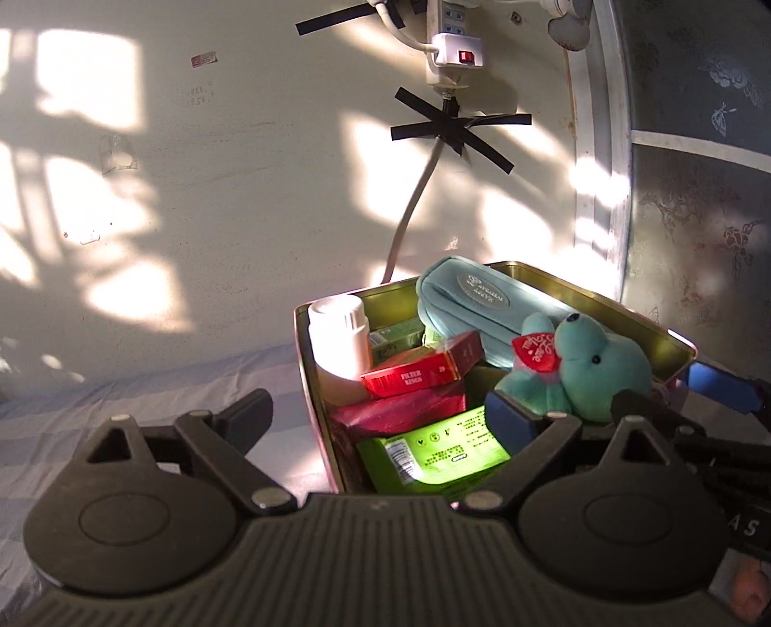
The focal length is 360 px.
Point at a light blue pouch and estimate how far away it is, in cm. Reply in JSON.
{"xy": [461, 297], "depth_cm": 31.2}
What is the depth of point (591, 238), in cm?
53.5
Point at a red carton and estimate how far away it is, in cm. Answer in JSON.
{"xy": [418, 369], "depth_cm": 25.6}
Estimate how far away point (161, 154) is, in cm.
34.1
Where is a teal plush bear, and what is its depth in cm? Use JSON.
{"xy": [574, 369], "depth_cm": 19.9}
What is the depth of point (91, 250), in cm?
35.1
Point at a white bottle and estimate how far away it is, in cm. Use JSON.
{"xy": [338, 329], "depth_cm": 27.9}
